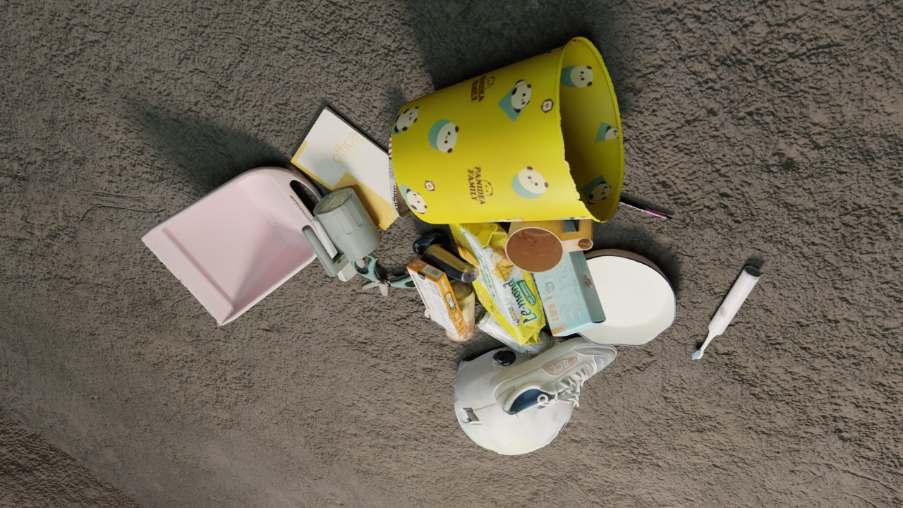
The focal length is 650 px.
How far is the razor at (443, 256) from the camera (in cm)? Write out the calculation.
Edges: (424, 235), (470, 283)
Real size across the line of sight ≈ 11.3 cm
Size in the image = √((470 − 424)² + (283 − 235)²) = 66 px
Depth = focal length × real size ÷ size in the image = 650 × 11.3 ÷ 66 = 111.3 cm
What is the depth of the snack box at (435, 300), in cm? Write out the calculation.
Edges: (420, 259), (457, 340)
Real size across the line of sight ≈ 15.6 cm
Size in the image = √((457 − 420)² + (340 − 259)²) = 89 px
Depth = focal length × real size ÷ size in the image = 650 × 15.6 ÷ 89 = 113.9 cm
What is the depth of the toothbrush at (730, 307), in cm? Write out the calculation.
Edges: (755, 267), (696, 360)
Real size across the line of sight ≈ 18.1 cm
Size in the image = √((755 − 696)² + (360 − 267)²) = 110 px
Depth = focal length × real size ÷ size in the image = 650 × 18.1 ÷ 110 = 107.0 cm
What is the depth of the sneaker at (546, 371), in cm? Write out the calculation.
Edges: (496, 404), (617, 351)
Real size across the line of sight ≈ 23.7 cm
Size in the image = √((617 − 496)² + (404 − 351)²) = 132 px
Depth = focal length × real size ÷ size in the image = 650 × 23.7 ÷ 132 = 116.7 cm
